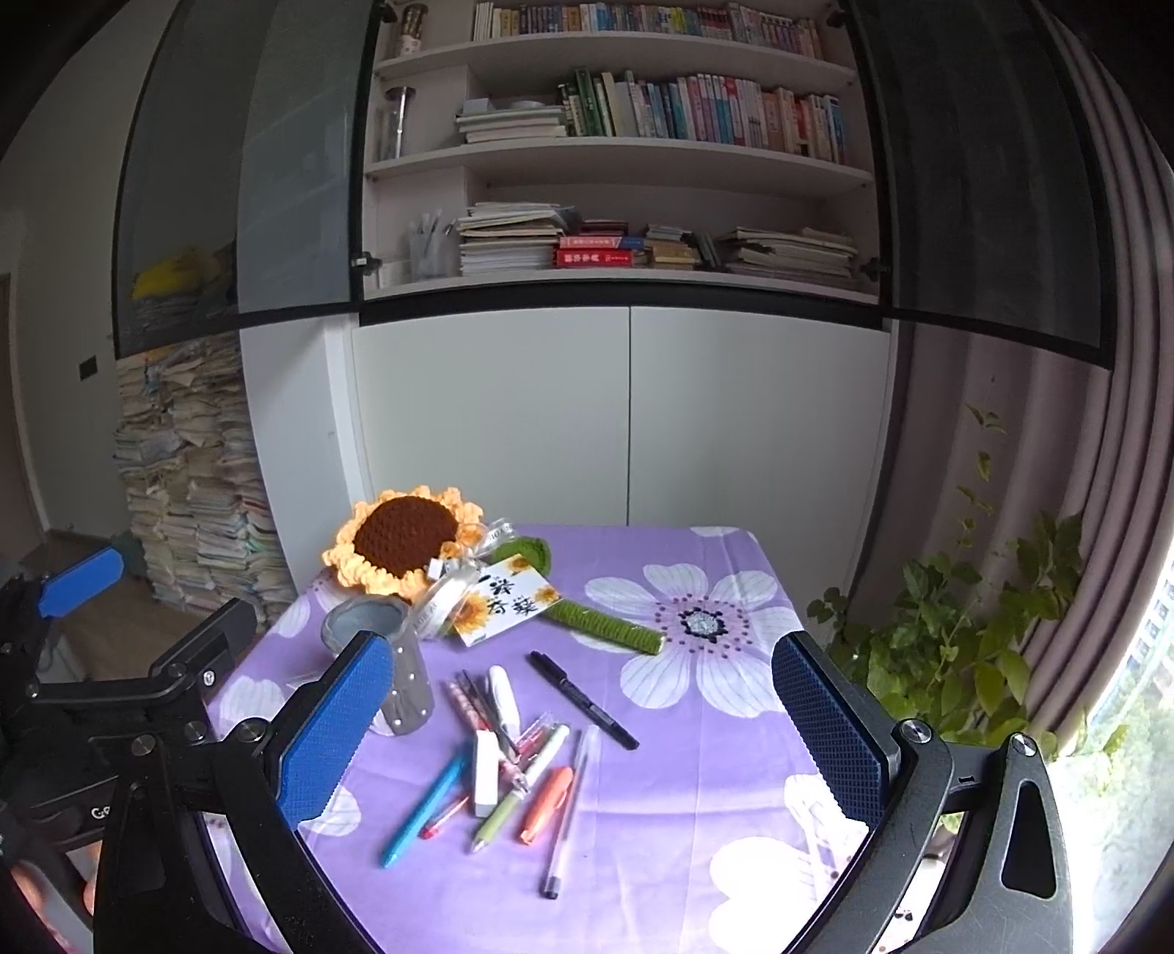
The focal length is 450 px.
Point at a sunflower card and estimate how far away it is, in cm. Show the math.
Location: (511, 591)
Edges: (453, 619), (542, 576)
Size in the image = √((542 - 453)² + (619 - 576)²) = 99 px
Actual size ≈ 10.4 cm
Depth = focal length · actual size / size in the image = 450 · 10.4 / 99 = 47.3 cm
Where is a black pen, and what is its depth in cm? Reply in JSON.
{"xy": [540, 660], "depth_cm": 40.0}
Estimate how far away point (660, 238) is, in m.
0.83
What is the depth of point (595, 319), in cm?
73.2
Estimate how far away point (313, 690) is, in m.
0.08
